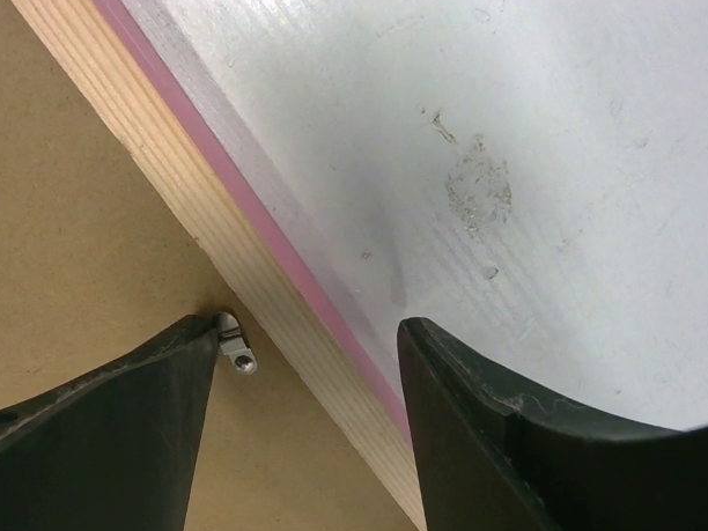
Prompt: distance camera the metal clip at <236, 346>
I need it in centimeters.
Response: 15.2 centimeters

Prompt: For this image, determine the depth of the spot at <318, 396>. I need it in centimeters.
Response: 15.0 centimeters

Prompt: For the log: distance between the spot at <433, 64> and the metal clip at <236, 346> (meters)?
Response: 0.098 meters

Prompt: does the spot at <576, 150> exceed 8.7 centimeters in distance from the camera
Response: yes

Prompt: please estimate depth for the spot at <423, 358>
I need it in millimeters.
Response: 119 millimeters

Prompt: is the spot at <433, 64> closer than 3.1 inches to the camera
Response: no

